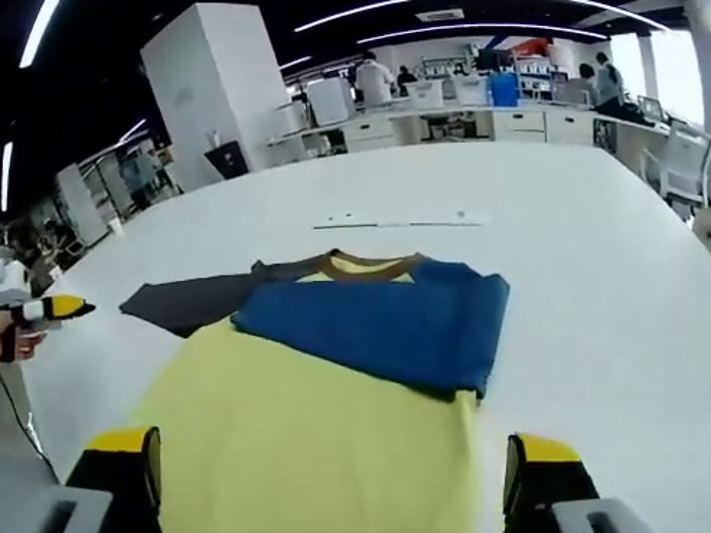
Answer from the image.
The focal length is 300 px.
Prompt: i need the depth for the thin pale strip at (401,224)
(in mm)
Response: roughly 478 mm

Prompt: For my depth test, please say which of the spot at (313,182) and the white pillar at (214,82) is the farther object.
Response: the white pillar at (214,82)

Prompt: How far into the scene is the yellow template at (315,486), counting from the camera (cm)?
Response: roughly 17.0 cm

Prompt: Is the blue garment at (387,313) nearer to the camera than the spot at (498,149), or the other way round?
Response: the blue garment at (387,313)

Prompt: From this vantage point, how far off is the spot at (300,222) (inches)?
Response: roughly 23.0 in

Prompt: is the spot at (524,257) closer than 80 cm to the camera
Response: yes

